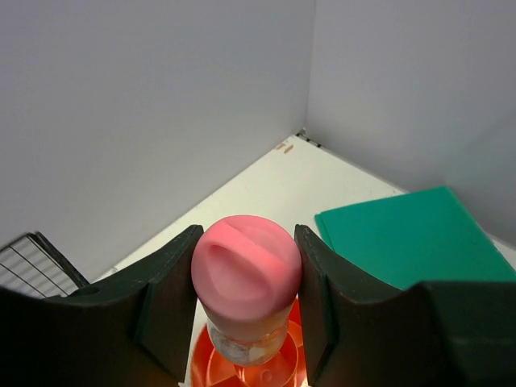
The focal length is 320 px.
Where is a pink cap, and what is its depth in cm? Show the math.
Location: (246, 261)
Edges: (246, 215), (246, 320)
Size in the image = 320 - 215 = 105 px
Physical size: about 4.0 cm
Depth = focal length * physical size / size in the image = 320 * 4.0 / 105 = 12.2 cm
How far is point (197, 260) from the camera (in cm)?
11.8
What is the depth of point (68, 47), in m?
0.31
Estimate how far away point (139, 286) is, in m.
0.08
